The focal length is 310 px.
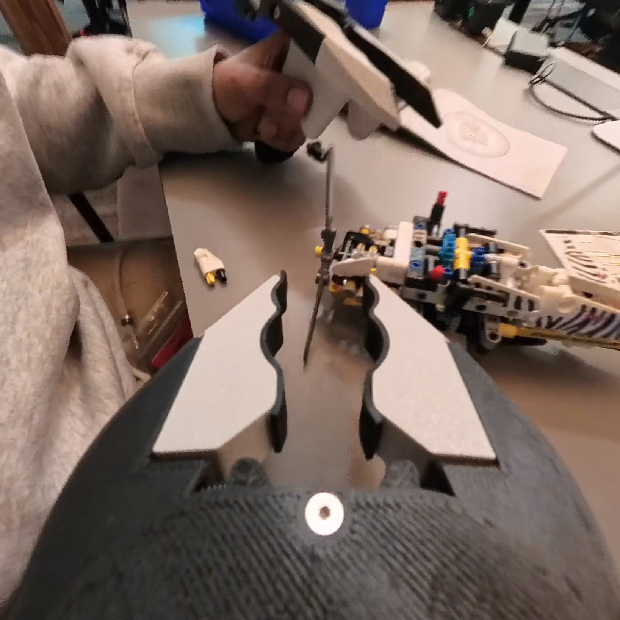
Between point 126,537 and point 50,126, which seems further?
point 50,126

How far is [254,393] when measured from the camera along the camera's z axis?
77 mm

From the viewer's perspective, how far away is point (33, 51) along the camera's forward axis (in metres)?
1.371

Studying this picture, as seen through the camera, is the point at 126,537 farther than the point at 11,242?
No

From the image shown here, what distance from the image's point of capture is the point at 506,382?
0.183 meters

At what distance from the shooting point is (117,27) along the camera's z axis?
1.395 metres

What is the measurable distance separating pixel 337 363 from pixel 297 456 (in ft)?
0.184

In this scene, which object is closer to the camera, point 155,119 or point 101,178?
point 155,119

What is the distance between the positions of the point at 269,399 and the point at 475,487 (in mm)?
46

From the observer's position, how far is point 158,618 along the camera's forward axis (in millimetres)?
42

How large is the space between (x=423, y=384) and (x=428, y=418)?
0.034 ft

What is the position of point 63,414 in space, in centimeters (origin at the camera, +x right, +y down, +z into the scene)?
(-12.9, 5.5, 17.0)

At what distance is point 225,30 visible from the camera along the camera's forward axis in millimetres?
495

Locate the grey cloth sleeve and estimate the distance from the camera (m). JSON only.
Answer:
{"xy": [100, 104], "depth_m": 0.248}

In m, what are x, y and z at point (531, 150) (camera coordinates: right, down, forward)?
(0.258, -0.186, 0.336)

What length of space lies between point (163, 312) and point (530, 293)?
29.4 centimetres

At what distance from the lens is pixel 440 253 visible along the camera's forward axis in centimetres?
16.1

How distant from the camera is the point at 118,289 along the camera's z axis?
30.3 cm
